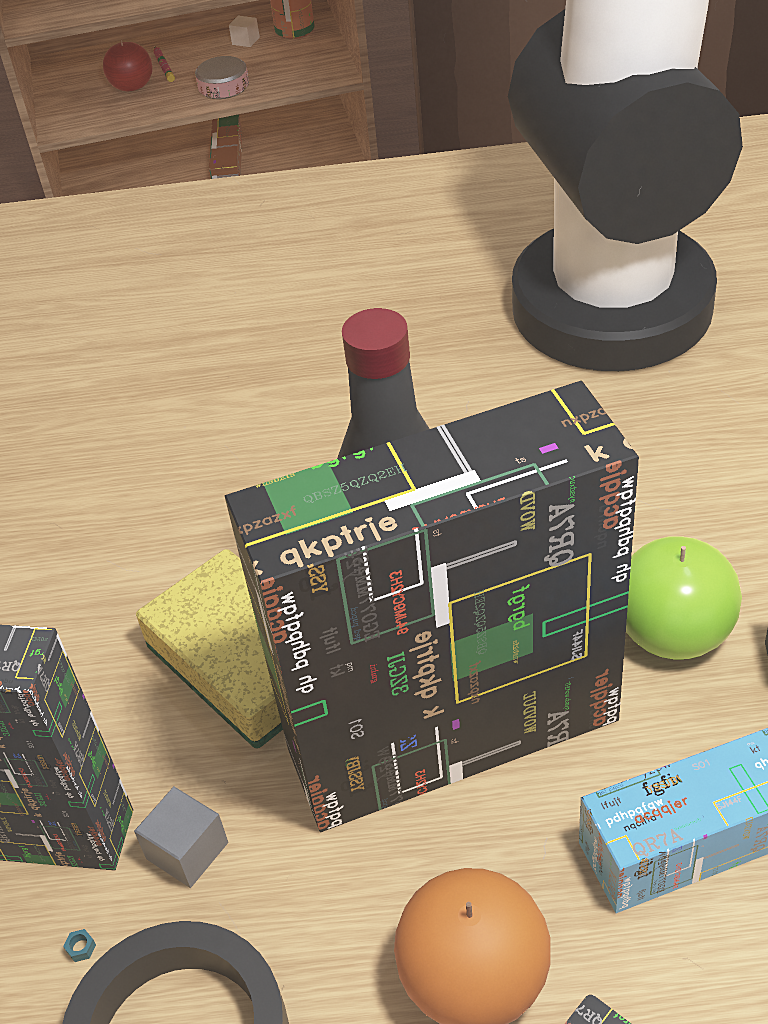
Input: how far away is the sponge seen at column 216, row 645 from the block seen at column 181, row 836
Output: 11.7 cm
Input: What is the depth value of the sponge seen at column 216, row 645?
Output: 73.9 cm
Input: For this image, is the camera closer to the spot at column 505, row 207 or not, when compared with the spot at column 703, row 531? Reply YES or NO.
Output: NO
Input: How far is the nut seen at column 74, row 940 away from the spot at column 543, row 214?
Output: 65.6 cm
